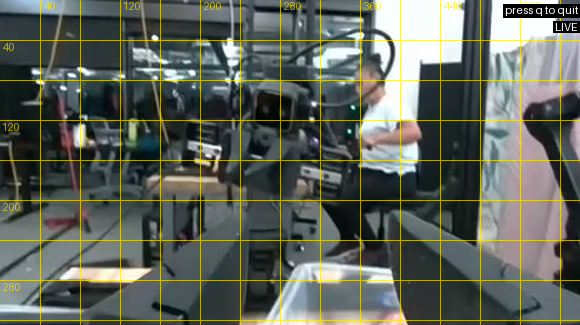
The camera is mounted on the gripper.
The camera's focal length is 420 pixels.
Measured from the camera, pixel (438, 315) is 8.0 centimetres away.
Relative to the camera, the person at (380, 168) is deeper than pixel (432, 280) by 264.1 centimetres.
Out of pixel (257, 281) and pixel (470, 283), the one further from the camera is pixel (257, 281).
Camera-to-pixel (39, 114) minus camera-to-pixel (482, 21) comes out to 338.8 centimetres.
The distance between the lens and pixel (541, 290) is 6.5 centimetres.
